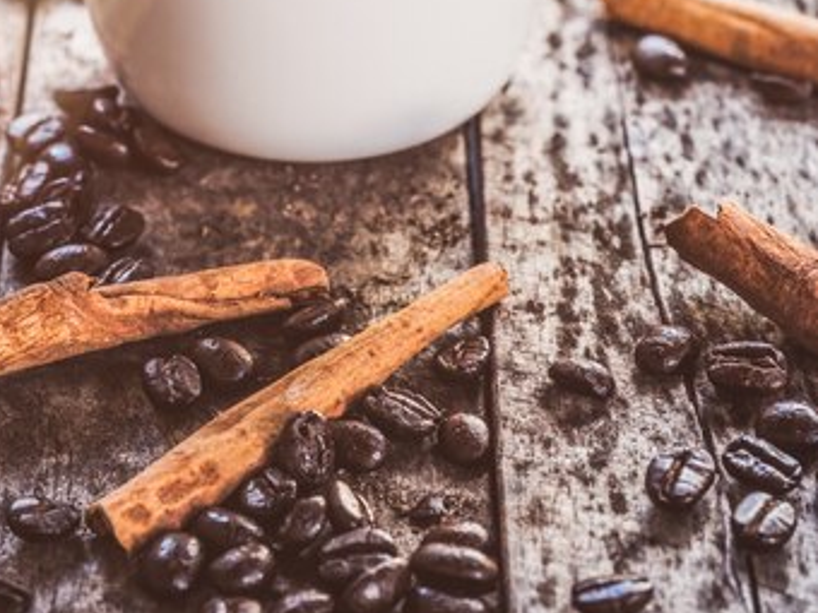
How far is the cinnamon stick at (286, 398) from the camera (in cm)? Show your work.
Endpoints: (112, 537), (496, 264)
Physical size ≈ 6.9 cm
Apparent size = sqrt((496 - 112)^2 + (537 - 264)^2) = 471 px
Focal length ≈ 2700 px
Depth = focal length * physical size / apparent size = 2700 * 6.9 / 471 = 39.6 cm
